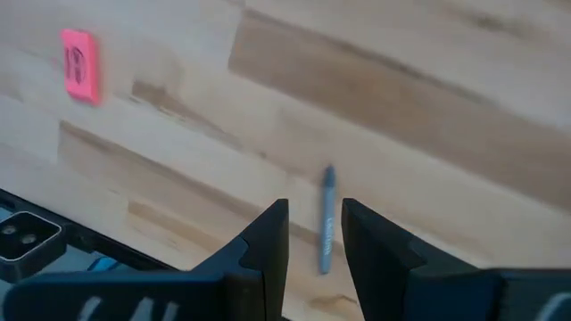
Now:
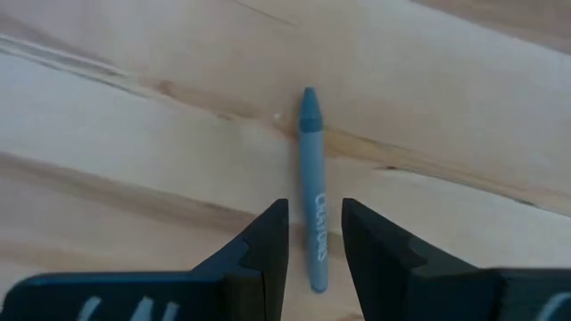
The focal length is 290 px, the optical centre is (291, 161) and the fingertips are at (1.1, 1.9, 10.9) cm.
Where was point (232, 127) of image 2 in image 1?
[289, 177]
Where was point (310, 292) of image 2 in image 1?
[316, 274]
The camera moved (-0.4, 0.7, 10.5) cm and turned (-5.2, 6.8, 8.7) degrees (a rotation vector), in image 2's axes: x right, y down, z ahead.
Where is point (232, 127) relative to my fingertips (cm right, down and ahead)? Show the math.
In image 1: (289, 177)
Lens distortion: small, but there's too little parallax to triangulate reliably
Depth by eye ≈ 10.2 cm
Right of the camera = (x − centre x) × depth ÷ focal length = (232 − 291) × 10.2 ÷ 290 = -2.1 cm
Down from the camera = (y − centre y) × depth ÷ focal length = (127 − 161) × 10.2 ÷ 290 = -1.2 cm
Offset = (right, down, depth) − fingertips = (-2.1, -1.2, 10.2) − (1.1, 1.9, 10.9) = (-3.2, -3.1, -0.7) cm
Between the fingers? no
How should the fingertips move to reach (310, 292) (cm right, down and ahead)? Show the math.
In image 1: (316, 274)
Lens distortion: small
Without the rotation = (316, 274) rotated by (5.2, -6.8, -8.7) degrees = (296, 242)
Disparity in y = 242 − 292 = -50 px
Pixels from centre = 242 − 161 = 81 px
Depth = (focal length × move down − pixels from centre × move ahead) ÷ disparity = (290 × 0.7 − 81 × 10.5) ÷ (-50) = (203 − 850.5) ÷ (-50) = -647.5 ÷ (-50) = 12.9 cm
Right of the camera = (x − centre x) × depth ÷ focal length = (310 − 291) × 12.9 ÷ 290 = 0.8 cm
Down from the camera = (y − centre y) × depth ÷ focal length = (292 − 161) × 12.9 ÷ 290 = 5.8 cm
Offset = (right, down, depth) − fingertips = (0.8, 5.8, 12.9) − (1.1, 1.9, 10.9) = (-0.3, 3.9, 2.0) cm
Between the fingers? no
